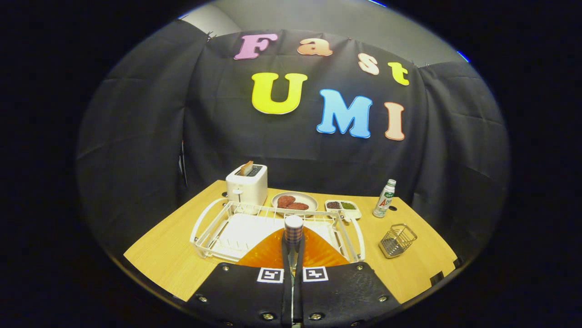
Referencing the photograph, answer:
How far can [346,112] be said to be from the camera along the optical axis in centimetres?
78.0

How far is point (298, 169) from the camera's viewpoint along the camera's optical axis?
0.85 meters

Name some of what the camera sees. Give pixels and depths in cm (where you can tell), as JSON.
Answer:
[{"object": "white dish rack", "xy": [213, 228]}, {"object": "spoon", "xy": [293, 232], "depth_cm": 10.2}, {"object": "orange plate", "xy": [273, 252], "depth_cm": 9.3}]

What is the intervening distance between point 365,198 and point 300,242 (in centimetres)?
75.0

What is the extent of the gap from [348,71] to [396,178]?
2.929ft

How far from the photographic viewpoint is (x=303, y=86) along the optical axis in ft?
2.41

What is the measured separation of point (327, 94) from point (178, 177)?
1.14m

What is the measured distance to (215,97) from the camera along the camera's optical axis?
705 millimetres

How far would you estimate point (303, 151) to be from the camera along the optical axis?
0.82m

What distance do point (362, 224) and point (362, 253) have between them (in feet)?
0.92

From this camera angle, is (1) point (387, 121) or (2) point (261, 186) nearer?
(2) point (261, 186)

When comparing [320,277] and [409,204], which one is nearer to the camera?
[320,277]

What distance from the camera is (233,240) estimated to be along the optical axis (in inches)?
14.24

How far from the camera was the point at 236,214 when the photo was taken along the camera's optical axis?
1.587ft

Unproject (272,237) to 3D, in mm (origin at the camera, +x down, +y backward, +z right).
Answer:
(67, -116, -20)

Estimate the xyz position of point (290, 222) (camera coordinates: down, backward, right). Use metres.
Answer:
(0.045, -0.103, -0.003)

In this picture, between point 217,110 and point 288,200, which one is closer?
point 288,200

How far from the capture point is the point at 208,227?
32.0 cm
